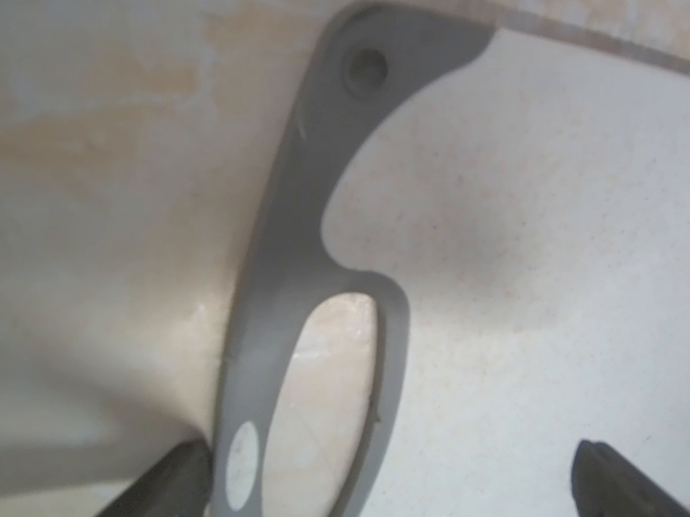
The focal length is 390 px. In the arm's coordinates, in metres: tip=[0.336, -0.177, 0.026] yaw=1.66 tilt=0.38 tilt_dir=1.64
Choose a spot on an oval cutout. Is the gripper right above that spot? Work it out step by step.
Oval cutout: pixel (329, 380)
Spot straight below the gripper: (362, 414)
Error right in the image ≈ -0.008 m
Error up in the image ≈ 0.016 m
Image right, in the arm's axes = (cos(yaw), sin(yaw)) = (cos(1.66), sin(1.66)) = (-0.089, 0.996)
Image up, in the arm's axes = (-sin(yaw), cos(yaw)) = (-0.996, -0.089)
Move = error right × image right + error up × image up = -0.008 × (-0.089, 0.996) + 0.016 × (-0.996, -0.089) = (-0.015, -0.009) m
Target = tip + move = (0.336, -0.177) + (-0.015, -0.009) = (0.321, -0.186) m
Distance to move = √((-0.015)² + (-0.009)²) = 0.017 m
Lined up (within 0.02 m)? 0.017 < 0.02, so yes
